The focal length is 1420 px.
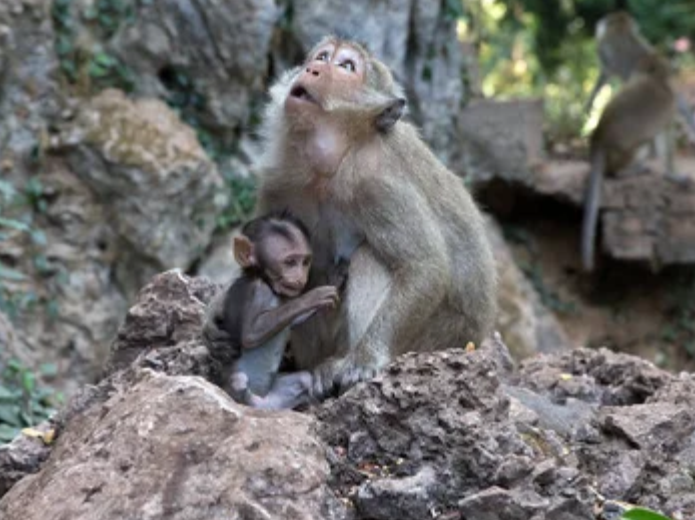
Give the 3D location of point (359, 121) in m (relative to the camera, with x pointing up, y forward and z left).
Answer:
(0.46, 4.72, -0.04)

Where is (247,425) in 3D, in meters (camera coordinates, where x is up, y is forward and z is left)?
(-0.39, 3.34, 0.23)

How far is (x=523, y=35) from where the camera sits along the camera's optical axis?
20398mm

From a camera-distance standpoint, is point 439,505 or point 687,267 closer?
point 439,505

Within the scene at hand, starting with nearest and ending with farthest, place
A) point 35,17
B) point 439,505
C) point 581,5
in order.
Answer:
point 439,505 < point 35,17 < point 581,5

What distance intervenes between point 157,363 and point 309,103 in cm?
98

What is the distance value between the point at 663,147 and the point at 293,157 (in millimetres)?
9167

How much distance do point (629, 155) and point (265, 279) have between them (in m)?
8.78

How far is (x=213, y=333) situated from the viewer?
4477 millimetres

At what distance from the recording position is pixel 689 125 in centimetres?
1355

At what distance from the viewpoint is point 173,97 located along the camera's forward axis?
9.73m

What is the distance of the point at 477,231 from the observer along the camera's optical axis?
16.7ft

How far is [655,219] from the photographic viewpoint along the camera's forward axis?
12.9 m

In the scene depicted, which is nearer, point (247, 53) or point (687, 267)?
point (247, 53)

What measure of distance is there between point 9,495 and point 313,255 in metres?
1.49

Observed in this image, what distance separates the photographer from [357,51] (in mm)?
4766

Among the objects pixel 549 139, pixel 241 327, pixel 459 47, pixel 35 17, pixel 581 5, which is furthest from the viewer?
pixel 581 5

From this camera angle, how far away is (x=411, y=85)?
11225 millimetres

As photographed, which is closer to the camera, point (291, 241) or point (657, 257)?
point (291, 241)

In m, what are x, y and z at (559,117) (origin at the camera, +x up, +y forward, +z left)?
(1.52, 15.12, -2.26)

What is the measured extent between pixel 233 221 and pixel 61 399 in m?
2.91

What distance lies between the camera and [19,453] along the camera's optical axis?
13.7ft

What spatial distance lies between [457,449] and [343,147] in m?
1.41
